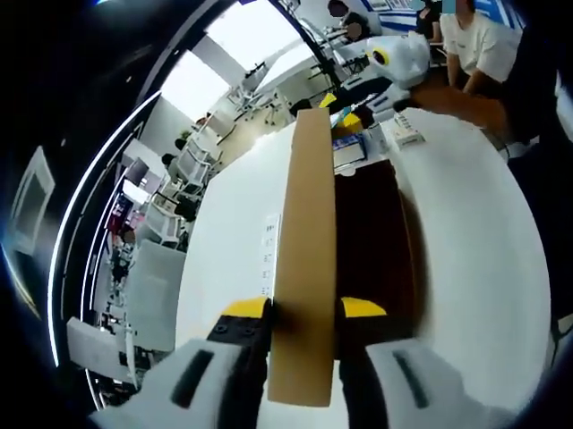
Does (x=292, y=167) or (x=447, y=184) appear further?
(x=447, y=184)

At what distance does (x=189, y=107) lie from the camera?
3867 mm

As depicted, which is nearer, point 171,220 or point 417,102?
point 417,102

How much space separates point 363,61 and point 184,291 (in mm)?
1231

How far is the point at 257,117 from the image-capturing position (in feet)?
12.234

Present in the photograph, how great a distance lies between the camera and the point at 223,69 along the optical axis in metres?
3.222

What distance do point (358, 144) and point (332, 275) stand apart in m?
0.352

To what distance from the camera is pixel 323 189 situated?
0.147 m

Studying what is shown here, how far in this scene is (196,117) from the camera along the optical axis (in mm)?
4143

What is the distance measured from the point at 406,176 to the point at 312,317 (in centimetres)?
34.6

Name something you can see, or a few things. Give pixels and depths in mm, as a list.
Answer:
- printed label [267, 250]: 476 mm
- white table [223, 231]: 655 mm

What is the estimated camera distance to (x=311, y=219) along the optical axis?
0.448 ft

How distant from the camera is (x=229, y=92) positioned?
3.688 meters

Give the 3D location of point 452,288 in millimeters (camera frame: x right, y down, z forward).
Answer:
(235, 109, 203)

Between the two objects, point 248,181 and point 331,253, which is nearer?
point 331,253

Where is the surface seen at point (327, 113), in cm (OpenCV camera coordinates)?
(3.3, -12.3, 19.8)

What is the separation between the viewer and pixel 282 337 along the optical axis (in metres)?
0.102

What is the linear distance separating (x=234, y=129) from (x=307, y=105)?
320.6 cm
